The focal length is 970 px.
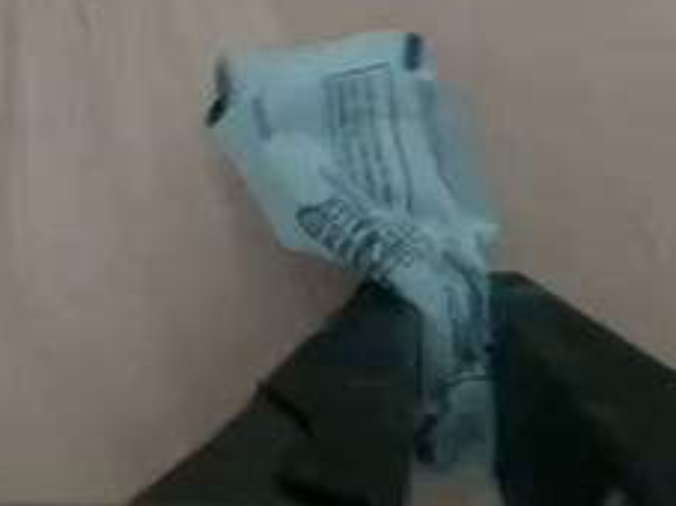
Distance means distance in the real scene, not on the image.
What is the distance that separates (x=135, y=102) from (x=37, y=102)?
11 mm

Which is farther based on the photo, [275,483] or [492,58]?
[492,58]

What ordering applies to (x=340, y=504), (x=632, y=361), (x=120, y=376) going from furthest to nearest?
(x=120, y=376), (x=632, y=361), (x=340, y=504)

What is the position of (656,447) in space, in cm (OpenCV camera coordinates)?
(2.2, 1.3, 6.7)

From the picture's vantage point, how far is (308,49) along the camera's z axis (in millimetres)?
111

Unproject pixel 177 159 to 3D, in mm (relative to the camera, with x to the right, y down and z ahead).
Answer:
(-19, -11, 112)

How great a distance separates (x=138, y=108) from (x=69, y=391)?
0.03m

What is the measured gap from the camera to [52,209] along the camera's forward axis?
4.38 inches

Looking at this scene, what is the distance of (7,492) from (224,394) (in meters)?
0.03

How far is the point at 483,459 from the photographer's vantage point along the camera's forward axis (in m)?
0.10

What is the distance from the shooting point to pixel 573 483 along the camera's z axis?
7.7 cm

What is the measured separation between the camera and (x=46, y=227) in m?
0.11

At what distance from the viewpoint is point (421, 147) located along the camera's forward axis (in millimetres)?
106

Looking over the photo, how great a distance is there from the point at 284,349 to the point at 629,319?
0.04 metres

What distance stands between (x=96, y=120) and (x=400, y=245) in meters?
0.04

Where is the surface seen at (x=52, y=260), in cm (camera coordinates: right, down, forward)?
(-3.3, 0.1, 11.1)

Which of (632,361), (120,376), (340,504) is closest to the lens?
(340,504)

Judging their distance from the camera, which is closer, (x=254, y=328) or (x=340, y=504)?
(x=340, y=504)

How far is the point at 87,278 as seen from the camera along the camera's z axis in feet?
0.36

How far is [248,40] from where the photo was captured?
0.11 metres

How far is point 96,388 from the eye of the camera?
11.1 cm

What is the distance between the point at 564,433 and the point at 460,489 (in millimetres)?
36
